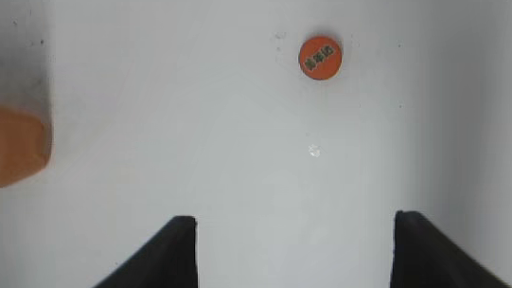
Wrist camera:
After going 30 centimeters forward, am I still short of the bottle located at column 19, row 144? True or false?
false
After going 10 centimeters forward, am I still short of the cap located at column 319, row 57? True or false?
true
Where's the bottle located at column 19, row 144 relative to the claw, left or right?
left
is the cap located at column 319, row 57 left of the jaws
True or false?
false
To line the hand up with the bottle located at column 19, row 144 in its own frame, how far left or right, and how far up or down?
19.1 centimeters to the left and 5.9 centimeters down
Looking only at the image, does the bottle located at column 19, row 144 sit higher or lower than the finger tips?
higher
